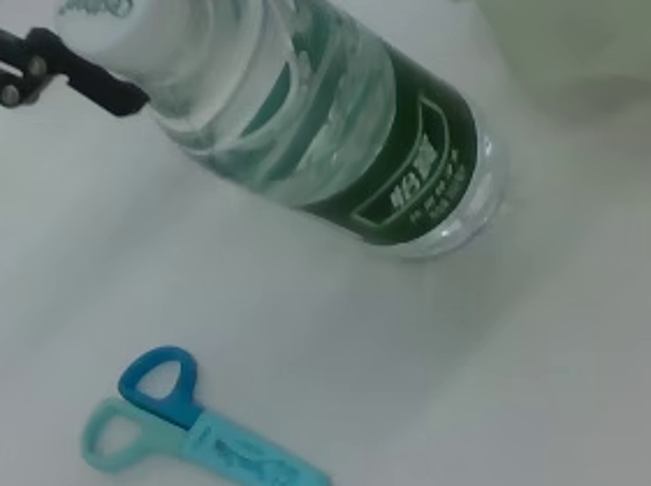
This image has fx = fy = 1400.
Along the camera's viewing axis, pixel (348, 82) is 16 inches out.
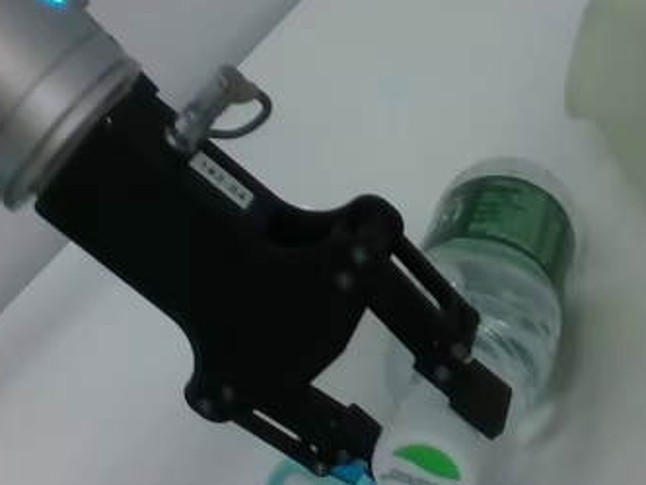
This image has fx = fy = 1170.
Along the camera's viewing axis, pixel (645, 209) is 19 inches out.
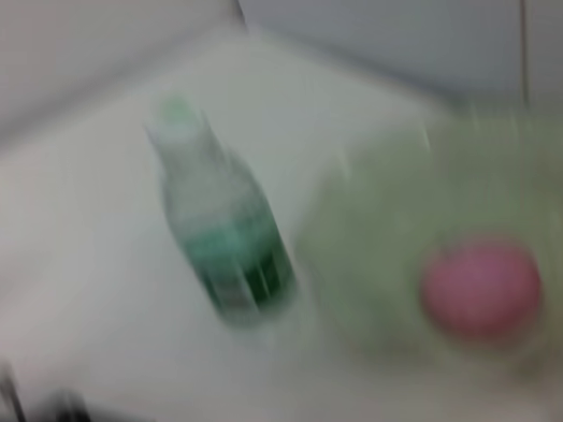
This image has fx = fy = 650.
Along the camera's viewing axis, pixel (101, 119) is 30 inches out.
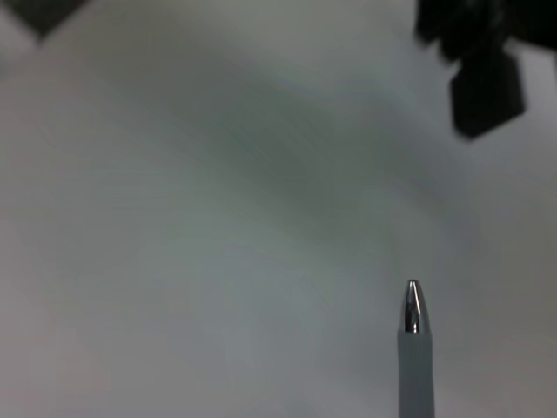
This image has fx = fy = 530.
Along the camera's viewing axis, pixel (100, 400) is 9 inches out.
